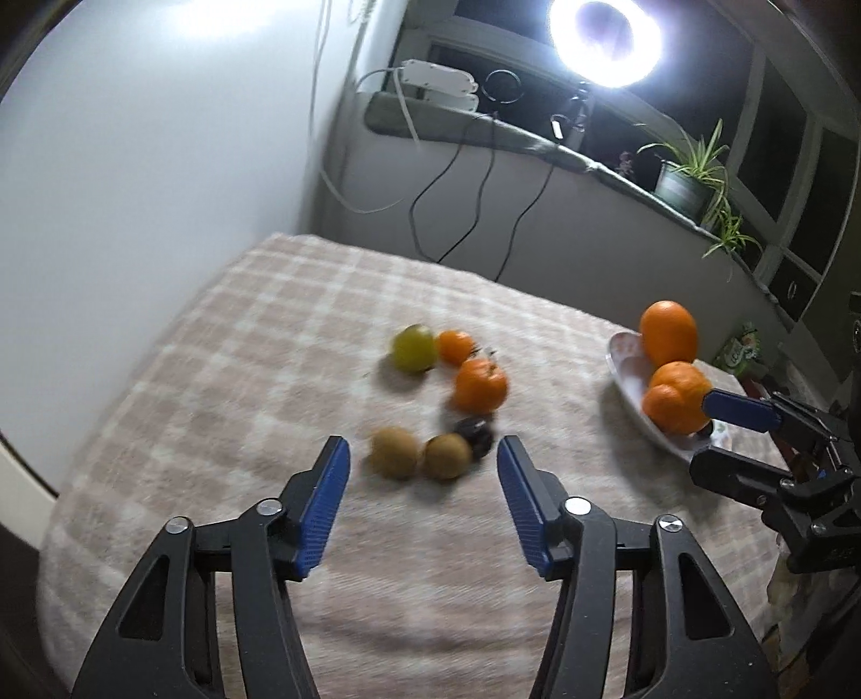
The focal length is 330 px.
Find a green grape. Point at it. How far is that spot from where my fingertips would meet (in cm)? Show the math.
Where the fingertips would meet: pixel (424, 444), depth ≈ 13.1 cm
Green grape: pixel (414, 348), depth ≈ 22.5 cm
Ahead = object depth - fingertip depth = 22.5 - 13.1 = 9.4 cm
Right of the fingertips ≈ -0.7 cm
Down from the fingertips ≈ -4.1 cm
Straight-line distance = sqrt(ahead^2 + right^2 + down^2) = sqrt(9.4^2 + (-0.7)^2 + (-4.1)^2) = 10.3 cm
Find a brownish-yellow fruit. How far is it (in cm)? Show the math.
Location: (393, 457)
Opposite edges: (370, 449), (418, 456)
Size in pixels = sqrt((418 - 370)^2 + (456 - 449)^2) = 49 px
True size ≈ 2.5 cm
Distance from the camera = focal length * true size / size in pixels = 330 * 2.5 / 49 = 16.8 cm
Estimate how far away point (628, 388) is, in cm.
28.2
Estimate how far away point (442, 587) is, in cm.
12.8
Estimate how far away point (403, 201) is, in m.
0.560
